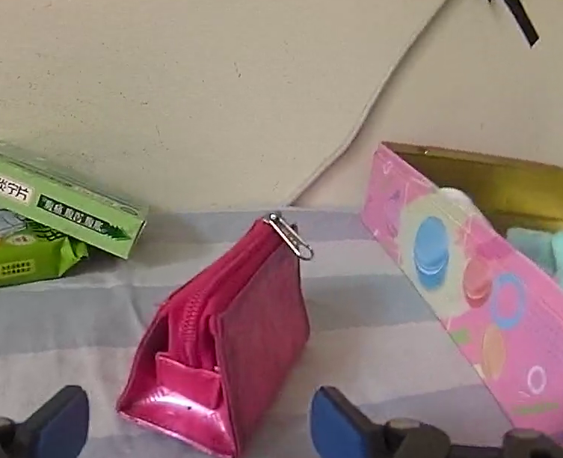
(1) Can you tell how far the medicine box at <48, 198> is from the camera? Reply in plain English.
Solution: Looking through the camera, the medicine box at <48, 198> is about 30.6cm away.
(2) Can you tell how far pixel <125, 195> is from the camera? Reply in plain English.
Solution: Looking through the camera, pixel <125, 195> is about 42.5cm away.
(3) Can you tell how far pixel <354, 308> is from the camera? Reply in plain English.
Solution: Looking through the camera, pixel <354, 308> is about 33.2cm away.
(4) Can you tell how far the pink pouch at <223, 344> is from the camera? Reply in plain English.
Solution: Looking through the camera, the pink pouch at <223, 344> is about 18.5cm away.
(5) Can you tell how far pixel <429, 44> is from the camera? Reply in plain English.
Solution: Looking through the camera, pixel <429, 44> is about 48.4cm away.
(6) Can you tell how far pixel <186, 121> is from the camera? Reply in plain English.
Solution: Looking through the camera, pixel <186, 121> is about 42.1cm away.
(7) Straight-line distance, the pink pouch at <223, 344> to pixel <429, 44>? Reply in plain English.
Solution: Between the pink pouch at <223, 344> and pixel <429, 44>, the distance is 39.7cm.
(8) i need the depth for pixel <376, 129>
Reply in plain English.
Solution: From the lens, pixel <376, 129> is about 49.8cm away.
